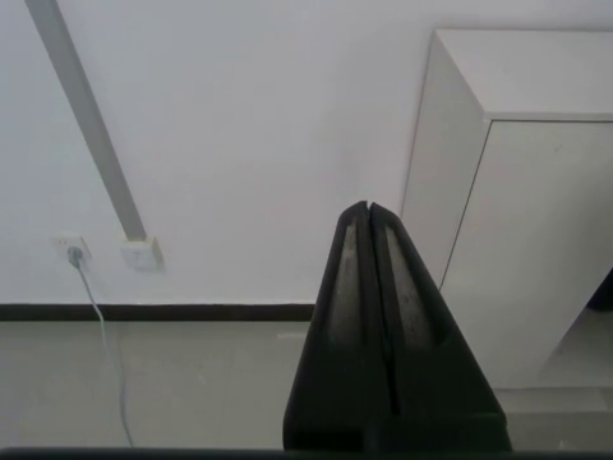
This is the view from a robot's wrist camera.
what is distance of the spot at pixel (22, 337) to the camera
(in inches) Tell me briefly.
Looks like 46.1 inches.
How far is the spot at pixel (167, 326) beyond the spot at pixel (202, 107) as seen from the camera (inches)? Tell me briefly.
16.3 inches.
Which of the two, the spot at pixel (461, 61) or the spot at pixel (582, 418), is further from the camera? Tell me briefly.
The spot at pixel (582, 418).
Estimate the distance from the camera to the spot at pixel (58, 124). (in inches) Tell me briefly.
The depth is 31.3 inches.
